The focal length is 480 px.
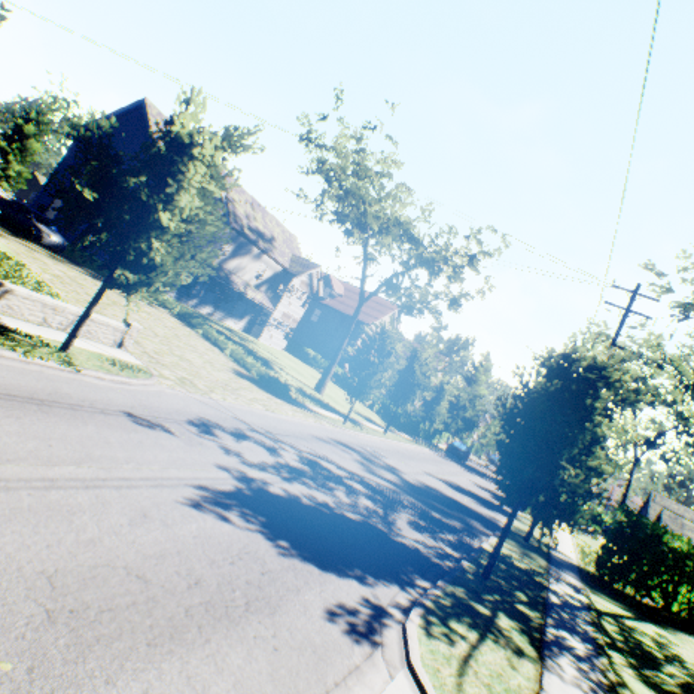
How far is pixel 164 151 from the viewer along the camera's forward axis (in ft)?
36.4

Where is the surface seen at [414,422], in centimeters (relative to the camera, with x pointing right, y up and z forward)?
(664, -693, 4558)

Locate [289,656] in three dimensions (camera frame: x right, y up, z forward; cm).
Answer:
(-56, -319, 534)

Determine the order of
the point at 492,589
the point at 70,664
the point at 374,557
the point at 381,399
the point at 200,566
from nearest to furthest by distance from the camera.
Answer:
the point at 70,664 < the point at 200,566 < the point at 374,557 < the point at 492,589 < the point at 381,399

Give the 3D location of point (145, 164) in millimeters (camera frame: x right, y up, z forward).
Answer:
(-4556, 4225, 11078)

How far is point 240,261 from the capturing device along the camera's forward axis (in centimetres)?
3956

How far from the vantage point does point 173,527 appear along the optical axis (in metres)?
6.77

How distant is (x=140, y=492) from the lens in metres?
7.32

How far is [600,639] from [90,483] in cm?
1148

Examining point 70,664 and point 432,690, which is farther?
point 432,690

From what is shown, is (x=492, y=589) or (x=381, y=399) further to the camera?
(x=381, y=399)

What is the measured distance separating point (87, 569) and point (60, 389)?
231 inches

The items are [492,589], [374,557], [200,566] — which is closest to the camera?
[200,566]

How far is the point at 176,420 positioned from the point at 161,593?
22.5 feet

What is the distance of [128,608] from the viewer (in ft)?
16.0

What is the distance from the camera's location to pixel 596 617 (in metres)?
13.3

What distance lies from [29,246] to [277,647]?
994 inches

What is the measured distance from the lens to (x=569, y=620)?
11.5 metres

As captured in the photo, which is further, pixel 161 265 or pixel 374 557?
pixel 161 265

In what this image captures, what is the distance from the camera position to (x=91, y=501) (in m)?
6.43

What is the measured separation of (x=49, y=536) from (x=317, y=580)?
3591 mm

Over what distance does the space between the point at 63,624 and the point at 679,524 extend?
216ft

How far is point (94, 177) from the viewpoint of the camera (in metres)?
10.4
